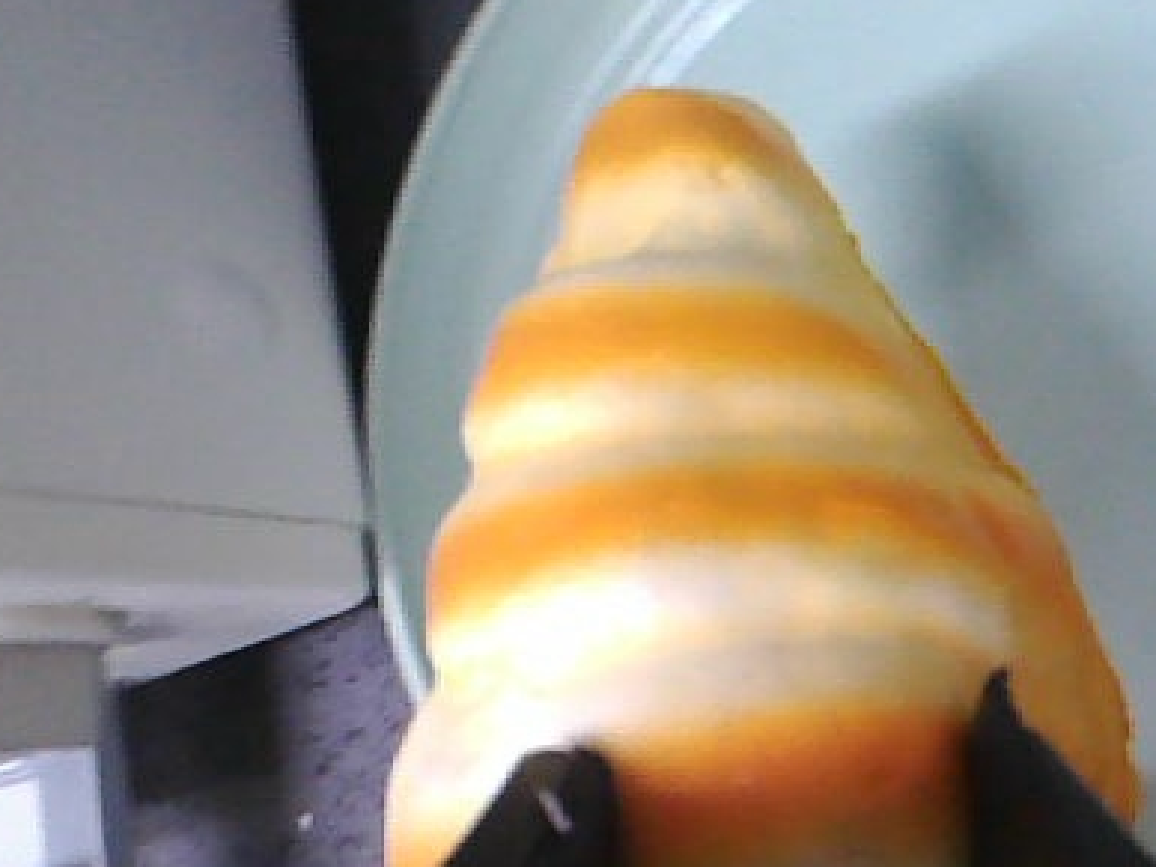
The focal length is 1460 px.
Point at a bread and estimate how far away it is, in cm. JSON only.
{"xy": [743, 555], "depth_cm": 10.7}
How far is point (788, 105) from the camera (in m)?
0.240
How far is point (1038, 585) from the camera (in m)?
0.123
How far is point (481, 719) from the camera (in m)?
0.111
